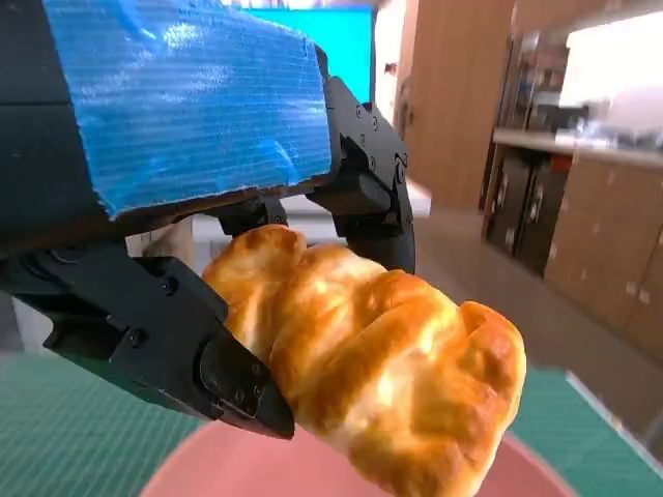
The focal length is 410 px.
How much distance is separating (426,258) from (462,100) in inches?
59.28

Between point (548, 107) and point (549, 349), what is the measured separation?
1.904m

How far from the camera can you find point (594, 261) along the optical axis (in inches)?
81.23

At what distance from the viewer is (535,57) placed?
10.143 feet

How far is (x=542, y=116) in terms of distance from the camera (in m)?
2.887

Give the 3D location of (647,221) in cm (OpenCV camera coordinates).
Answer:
(141.1, -13.4, 178.5)

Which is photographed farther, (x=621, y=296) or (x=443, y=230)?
(x=443, y=230)

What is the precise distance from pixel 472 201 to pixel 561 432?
3.504 metres

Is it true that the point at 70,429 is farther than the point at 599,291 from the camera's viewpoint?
No

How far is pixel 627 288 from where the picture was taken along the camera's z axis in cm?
185.6

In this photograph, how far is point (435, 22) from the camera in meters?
3.267

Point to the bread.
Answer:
[383, 384]

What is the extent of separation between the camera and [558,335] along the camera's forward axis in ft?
6.153

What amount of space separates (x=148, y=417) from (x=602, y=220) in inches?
90.48

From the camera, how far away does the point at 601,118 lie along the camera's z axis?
2.573 meters

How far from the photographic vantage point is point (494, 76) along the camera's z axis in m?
3.316

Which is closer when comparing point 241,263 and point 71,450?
point 241,263

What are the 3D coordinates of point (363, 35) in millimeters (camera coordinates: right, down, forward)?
(89, -586, 1098)
